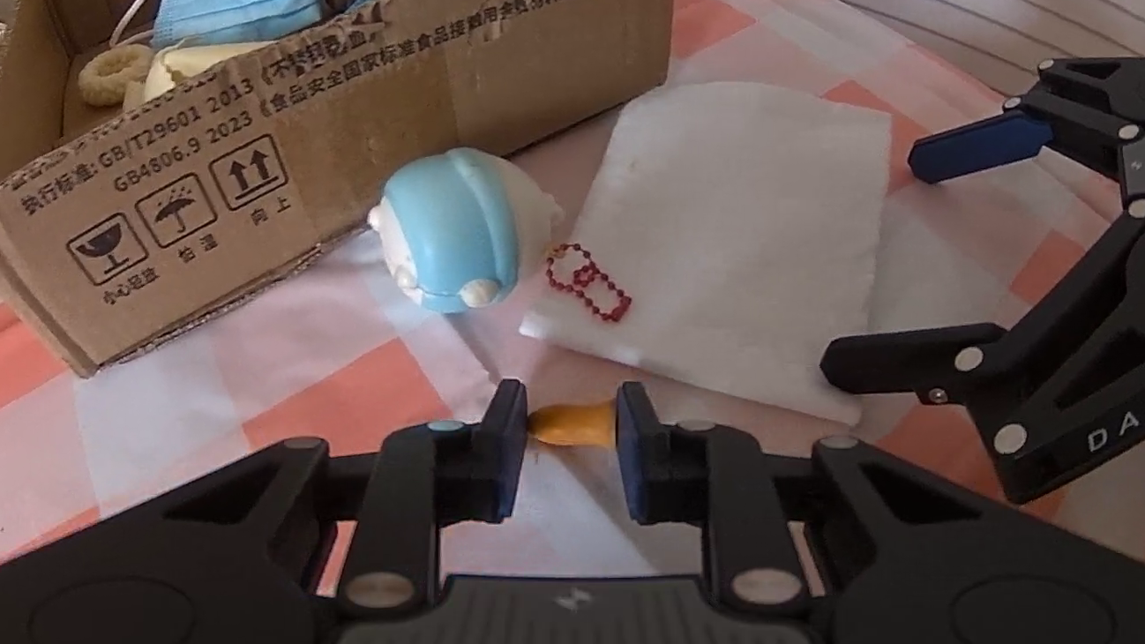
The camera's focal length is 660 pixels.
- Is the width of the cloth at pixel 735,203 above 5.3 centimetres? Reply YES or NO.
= YES
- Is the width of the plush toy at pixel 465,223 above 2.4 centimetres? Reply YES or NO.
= YES
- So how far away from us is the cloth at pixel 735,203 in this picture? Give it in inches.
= 8.2
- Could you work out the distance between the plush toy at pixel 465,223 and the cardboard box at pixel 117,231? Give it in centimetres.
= 10.0
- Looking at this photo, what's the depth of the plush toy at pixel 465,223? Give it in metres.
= 0.168
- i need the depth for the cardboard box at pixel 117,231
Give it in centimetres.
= 15.1
